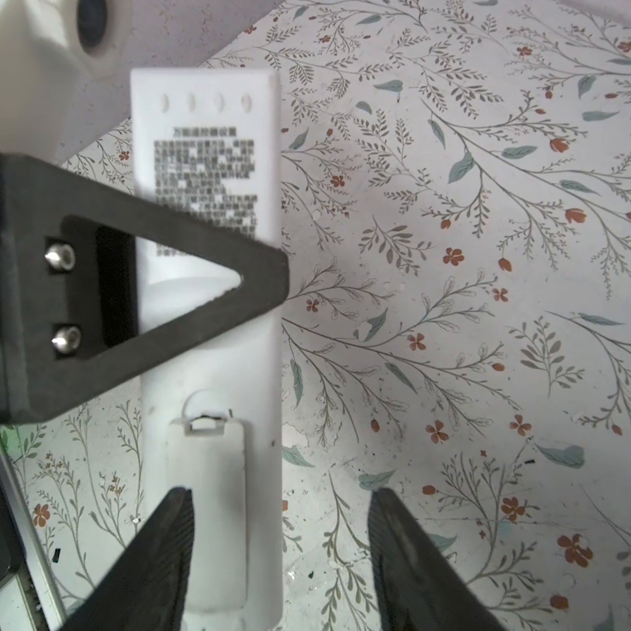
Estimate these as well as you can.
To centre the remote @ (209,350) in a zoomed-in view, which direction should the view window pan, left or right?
left
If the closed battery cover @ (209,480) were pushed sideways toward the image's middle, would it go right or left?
right
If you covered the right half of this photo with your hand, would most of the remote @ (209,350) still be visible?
yes
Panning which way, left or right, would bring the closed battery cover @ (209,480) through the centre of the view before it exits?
left
